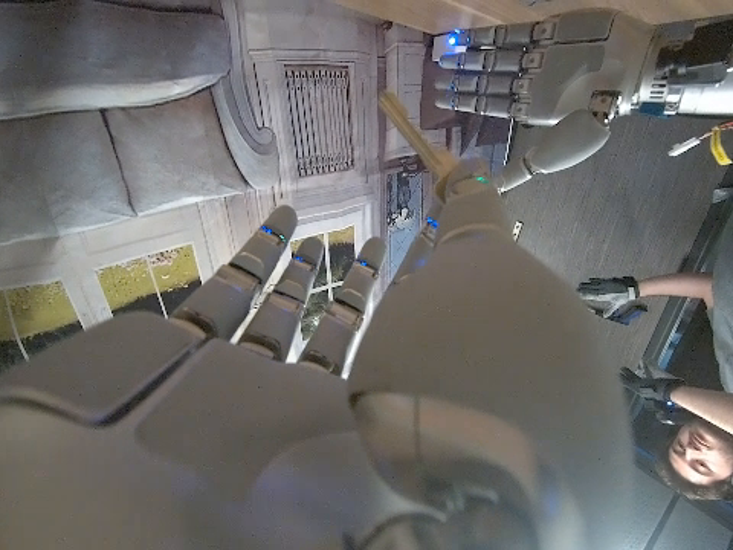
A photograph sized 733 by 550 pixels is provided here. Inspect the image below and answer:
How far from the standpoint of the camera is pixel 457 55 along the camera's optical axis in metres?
0.38

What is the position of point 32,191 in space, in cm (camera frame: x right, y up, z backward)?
(-46.4, 10.6, -48.0)

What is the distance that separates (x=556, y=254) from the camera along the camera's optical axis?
6.007 ft

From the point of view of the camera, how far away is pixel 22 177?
476 mm

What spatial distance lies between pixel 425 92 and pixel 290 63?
33.7 cm

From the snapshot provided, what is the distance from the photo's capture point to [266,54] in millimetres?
607

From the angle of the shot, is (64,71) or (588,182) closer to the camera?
(64,71)

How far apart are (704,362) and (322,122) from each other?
5.751 feet

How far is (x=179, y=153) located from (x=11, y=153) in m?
0.20

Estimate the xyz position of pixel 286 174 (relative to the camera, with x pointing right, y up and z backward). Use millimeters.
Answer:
(-159, 182, -682)

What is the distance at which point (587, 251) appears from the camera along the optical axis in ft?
5.60

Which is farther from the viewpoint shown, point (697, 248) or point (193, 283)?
point (697, 248)

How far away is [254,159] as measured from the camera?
64.1 centimetres

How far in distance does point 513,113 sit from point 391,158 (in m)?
0.49

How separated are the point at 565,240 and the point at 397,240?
4.324 ft

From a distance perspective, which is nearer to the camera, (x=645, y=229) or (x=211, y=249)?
(x=211, y=249)

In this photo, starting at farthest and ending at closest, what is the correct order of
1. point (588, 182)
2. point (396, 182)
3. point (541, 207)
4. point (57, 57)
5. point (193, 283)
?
point (541, 207) → point (588, 182) → point (396, 182) → point (193, 283) → point (57, 57)

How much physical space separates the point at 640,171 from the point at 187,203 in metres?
1.78

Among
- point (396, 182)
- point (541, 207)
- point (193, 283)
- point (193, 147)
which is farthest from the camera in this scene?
point (541, 207)

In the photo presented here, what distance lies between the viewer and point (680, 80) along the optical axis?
0.25m

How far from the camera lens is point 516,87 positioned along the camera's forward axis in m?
0.34

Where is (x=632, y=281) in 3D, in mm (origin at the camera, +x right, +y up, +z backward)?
(1062, -27, -1342)

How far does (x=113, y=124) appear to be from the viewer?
499 mm
